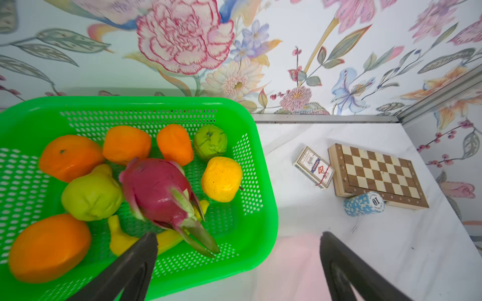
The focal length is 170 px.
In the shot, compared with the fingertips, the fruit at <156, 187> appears higher.
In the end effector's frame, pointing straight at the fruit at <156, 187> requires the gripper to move down.
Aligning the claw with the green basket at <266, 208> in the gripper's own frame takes 46 millimetres right and 109 millimetres down.
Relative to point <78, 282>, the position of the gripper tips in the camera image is higher.
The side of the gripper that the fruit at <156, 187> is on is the left.
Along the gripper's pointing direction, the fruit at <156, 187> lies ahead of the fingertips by 129 millimetres.
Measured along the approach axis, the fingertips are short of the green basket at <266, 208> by 131 millimetres.
